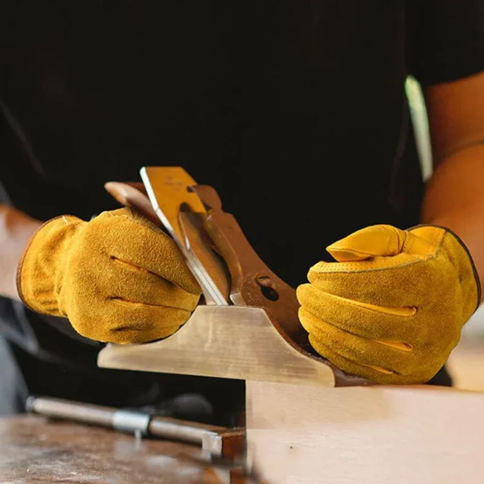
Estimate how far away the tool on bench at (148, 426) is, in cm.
101.4
